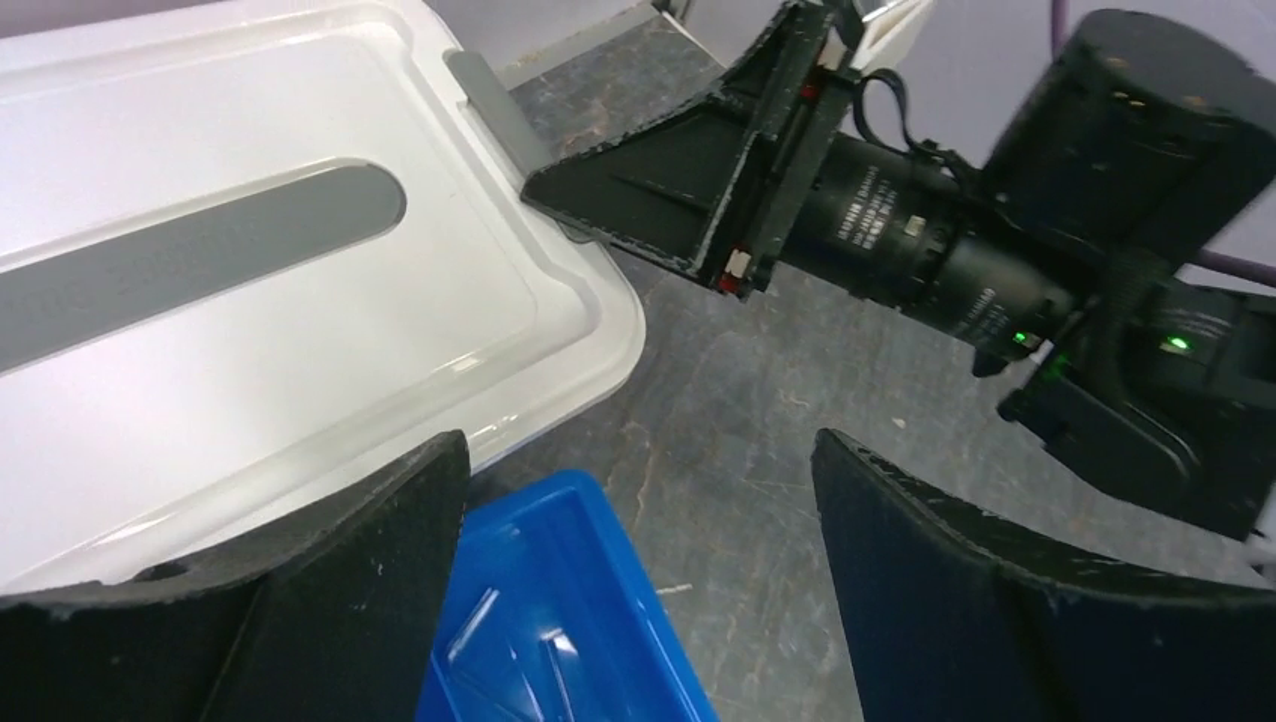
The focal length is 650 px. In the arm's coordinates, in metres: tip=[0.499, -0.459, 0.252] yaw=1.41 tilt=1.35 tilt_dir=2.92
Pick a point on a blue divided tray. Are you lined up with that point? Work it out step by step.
Blue divided tray: pixel (555, 643)
Going straight down, the gripper lands at: (524, 582)
Error right in the image ≈ 0.019 m
Error up in the image ≈ -0.029 m
Image right, in the arm's axes = (cos(yaw), sin(yaw)) = (cos(1.41), sin(1.41)) = (0.160, 0.987)
Image up, in the arm's axes = (-sin(yaw), cos(yaw)) = (-0.987, 0.160)
Move = error right · image right + error up · image up = 0.019 · (0.160, 0.987) + (-0.029) · (-0.987, 0.160) = (0.032, 0.014) m
New position = tip + move = (0.499, -0.459) + (0.032, 0.014) = (0.531, -0.445) m
Distance to move = √(0.032² + 0.014²) = 0.035 m
Lined up (within 0.02 m)? 0.035 ≥ 0.02, so no
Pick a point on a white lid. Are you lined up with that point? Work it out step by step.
White lid: pixel (205, 412)
Going straight down, the gripper lands at: (524, 582)
Error right in the image ≈ -0.123 m
Error up in the image ≈ 0.031 m
Image right, in the arm's axes = (cos(yaw), sin(yaw)) = (cos(1.41), sin(1.41)) = (0.160, 0.987)
Image up, in the arm's axes = (-sin(yaw), cos(yaw)) = (-0.987, 0.160)
Move = error right · image right + error up · image up = -0.123 · (0.160, 0.987) + 0.031 · (-0.987, 0.160) = (-0.050, -0.116) m
New position = tip + move = (0.499, -0.459) + (-0.050, -0.116) = (0.449, -0.575) m
Distance to move = √((-0.050)² + (-0.116)²) = 0.126 m
Lined up (within 0.02 m)? 0.126 ≥ 0.02, so no
